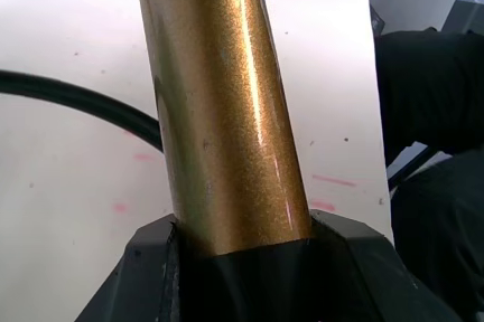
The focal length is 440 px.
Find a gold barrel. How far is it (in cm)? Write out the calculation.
Position in the image: (232, 162)
Opposite edges: (155, 88), (277, 64)
Size in pixels = √((277 - 155)² + (88 - 64)²) = 124 px
True size ≈ 2.5 cm
Depth = focal length · true size / size in pixels = 440 · 2.5 / 124 = 8.9 cm
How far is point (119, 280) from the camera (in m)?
0.07
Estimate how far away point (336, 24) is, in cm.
36.6
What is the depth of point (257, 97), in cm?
8.4
